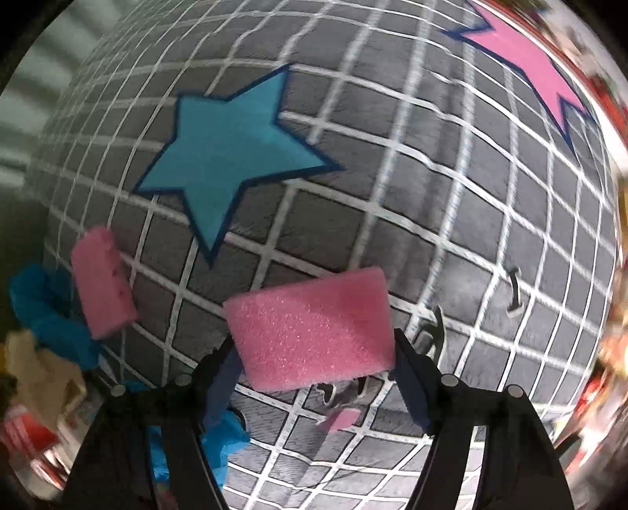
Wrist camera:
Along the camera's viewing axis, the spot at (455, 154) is 3.8 in out.
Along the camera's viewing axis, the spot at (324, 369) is 3.8 in out.
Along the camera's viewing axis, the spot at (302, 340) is 3.8 in out.
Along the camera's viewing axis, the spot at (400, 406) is 4.0 in out.
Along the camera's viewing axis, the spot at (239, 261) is 4.1 in out.
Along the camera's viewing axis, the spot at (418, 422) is 2.6 in out.
